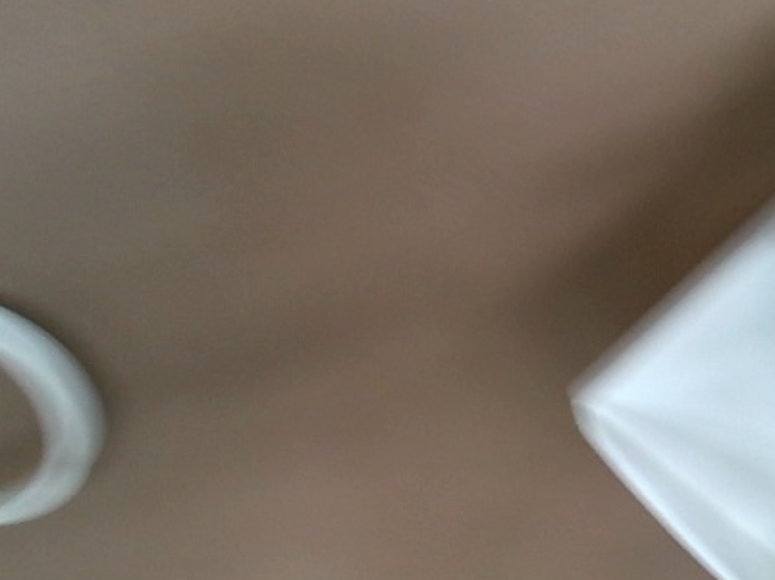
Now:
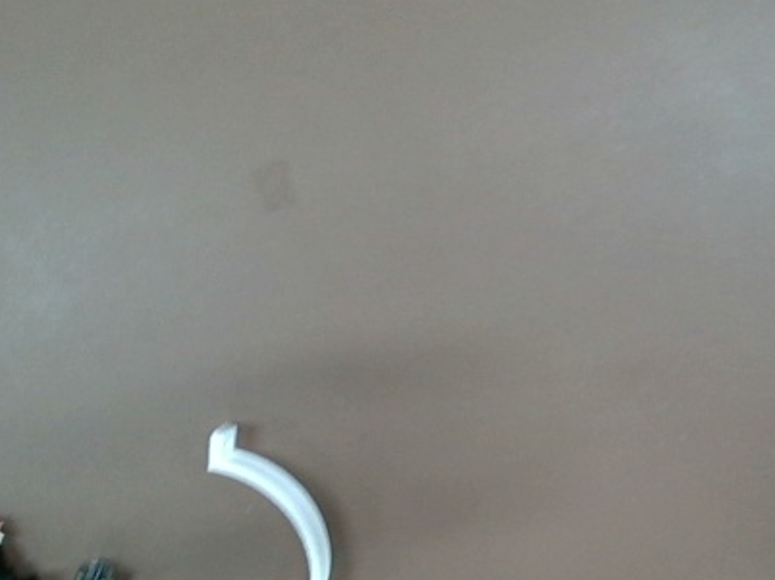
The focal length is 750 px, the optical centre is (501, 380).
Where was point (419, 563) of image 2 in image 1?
[192, 377]
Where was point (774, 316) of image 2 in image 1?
[553, 7]
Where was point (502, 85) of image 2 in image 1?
out of view
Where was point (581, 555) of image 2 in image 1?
[375, 339]
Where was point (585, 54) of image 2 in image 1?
out of view
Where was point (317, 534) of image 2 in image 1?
[55, 368]
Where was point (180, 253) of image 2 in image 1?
out of view
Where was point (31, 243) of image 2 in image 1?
out of view
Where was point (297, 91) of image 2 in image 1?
out of view
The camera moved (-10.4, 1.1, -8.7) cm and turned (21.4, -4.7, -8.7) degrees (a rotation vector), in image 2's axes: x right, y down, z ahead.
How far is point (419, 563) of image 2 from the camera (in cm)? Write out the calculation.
In image 1: (192, 377)
Lens distortion: small
Without the rotation = (192, 377) rotated by (-21.4, 4.7, 8.7) degrees = (229, 619)
Shift in x = 229 − 419 = -190 px
Pixels from centre = 229 − 501 = -272 px
Depth = (focal length × move right − pixels from centre × move ahead) ÷ shift = (750 × (-10.4) − (-272) × (-8.7)) ÷ (-190) = (-7800 − 2366.4) ÷ (-190) = -10166.4 ÷ (-190) = 53.5 cm
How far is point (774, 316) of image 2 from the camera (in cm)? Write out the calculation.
In image 1: (553, 7)
Lens distortion: small
Without the rotation = (553, 7) rotated by (-21.4, 4.7, 8.7) degrees = (638, 326)
Shift in x = 638 − 774 = -136 px
Pixels from centre = 638 − 501 = 137 px
Depth = (focal length × move right − pixels from centre × move ahead) ÷ shift = (750 × (-10.4) − 137 × (-8.7)) ÷ (-136) = (-7800 − (-1191.9)) ÷ (-136) = -6608.1 ÷ (-136) = 48.6 cm
